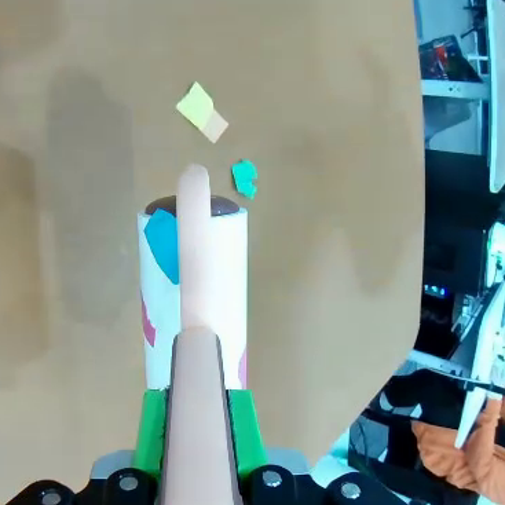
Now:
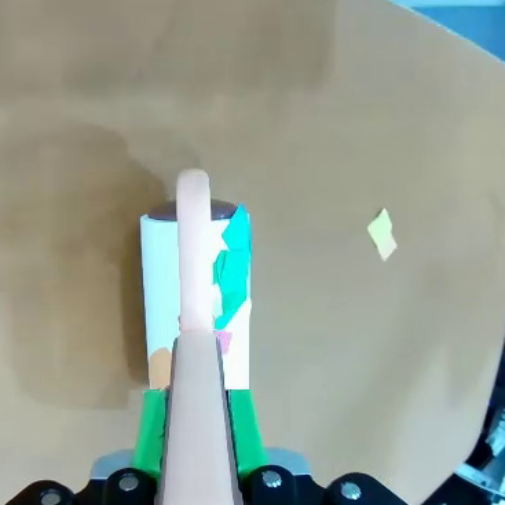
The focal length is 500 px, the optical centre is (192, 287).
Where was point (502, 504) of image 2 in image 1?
[478, 392]
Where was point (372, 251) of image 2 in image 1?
[194, 133]
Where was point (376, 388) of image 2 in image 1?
[249, 290]
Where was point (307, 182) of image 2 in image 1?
[68, 66]
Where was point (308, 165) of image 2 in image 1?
[65, 47]
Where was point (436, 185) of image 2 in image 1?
[275, 48]
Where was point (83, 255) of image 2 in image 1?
out of view
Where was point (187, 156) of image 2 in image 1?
out of view
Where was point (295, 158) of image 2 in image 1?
[43, 43]
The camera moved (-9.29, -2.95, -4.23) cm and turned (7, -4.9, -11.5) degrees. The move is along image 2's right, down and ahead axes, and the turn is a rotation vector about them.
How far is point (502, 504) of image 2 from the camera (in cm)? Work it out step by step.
Match in image 1: (478, 392)
Lens distortion: too large to triangulate
Depth: about 149.5 cm
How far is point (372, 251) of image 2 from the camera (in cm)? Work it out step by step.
Match in image 1: (194, 133)
Lens distortion: too large to triangulate
Depth: about 36.0 cm
